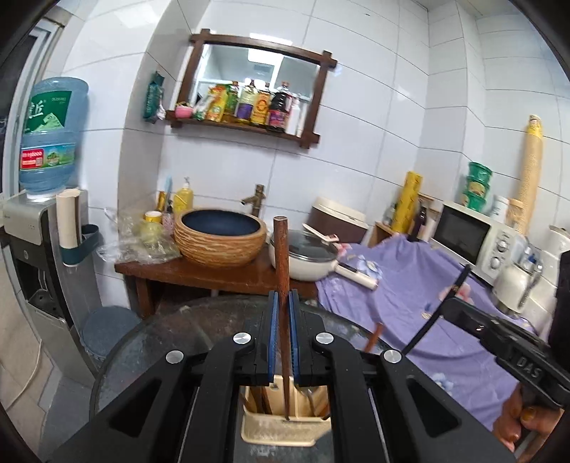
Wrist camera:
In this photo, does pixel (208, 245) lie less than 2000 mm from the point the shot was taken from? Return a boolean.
True

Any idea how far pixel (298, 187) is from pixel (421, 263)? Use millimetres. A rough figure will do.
Around 730 mm

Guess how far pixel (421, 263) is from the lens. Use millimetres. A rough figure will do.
Around 873 mm

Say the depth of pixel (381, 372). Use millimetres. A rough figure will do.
Around 60 mm

